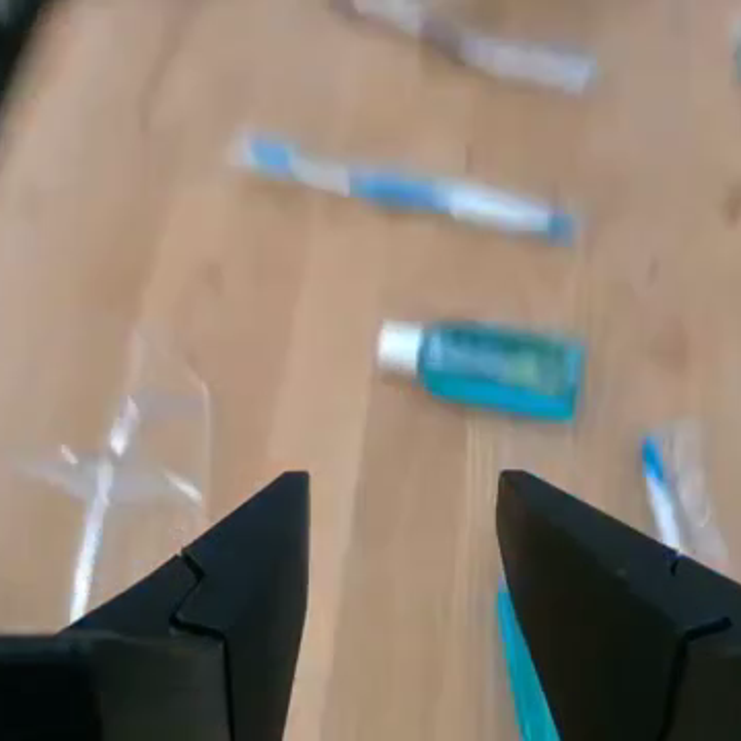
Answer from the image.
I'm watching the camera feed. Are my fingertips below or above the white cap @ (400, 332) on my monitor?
Below
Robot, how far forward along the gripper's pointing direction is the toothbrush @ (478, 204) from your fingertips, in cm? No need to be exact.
25 centimetres
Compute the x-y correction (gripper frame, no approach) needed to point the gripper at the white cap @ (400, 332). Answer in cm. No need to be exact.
2 centimetres right; 3 centimetres down
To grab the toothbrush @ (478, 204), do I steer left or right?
Right
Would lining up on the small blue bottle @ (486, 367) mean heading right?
Yep
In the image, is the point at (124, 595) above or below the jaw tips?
Below
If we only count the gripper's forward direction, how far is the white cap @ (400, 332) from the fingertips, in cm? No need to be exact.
20 centimetres
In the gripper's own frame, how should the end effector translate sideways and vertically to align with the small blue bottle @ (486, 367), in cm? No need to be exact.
5 centimetres right; 4 centimetres down
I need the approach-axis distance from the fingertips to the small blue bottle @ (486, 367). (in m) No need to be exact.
0.18 metres
